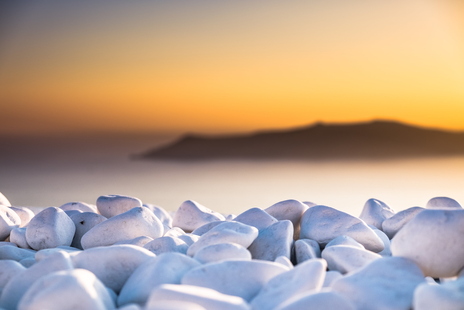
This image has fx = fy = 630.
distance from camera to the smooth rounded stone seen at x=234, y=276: 14 inches
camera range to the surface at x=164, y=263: 14 inches
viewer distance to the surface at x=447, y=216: 14 inches
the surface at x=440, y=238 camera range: 14 inches
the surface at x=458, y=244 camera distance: 14 inches
